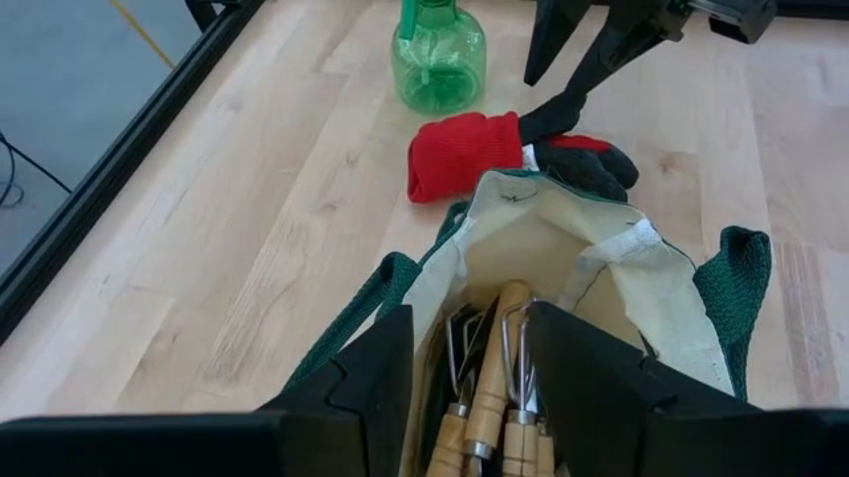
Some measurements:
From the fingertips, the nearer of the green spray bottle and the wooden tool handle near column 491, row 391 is the wooden tool handle.
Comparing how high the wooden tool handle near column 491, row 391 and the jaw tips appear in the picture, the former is lower.
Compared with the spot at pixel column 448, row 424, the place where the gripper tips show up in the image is higher.
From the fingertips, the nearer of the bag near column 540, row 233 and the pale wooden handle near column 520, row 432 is the bag.
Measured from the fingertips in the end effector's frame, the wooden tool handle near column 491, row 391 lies 2.0 cm right, 8.4 cm down and 7.5 cm forward.
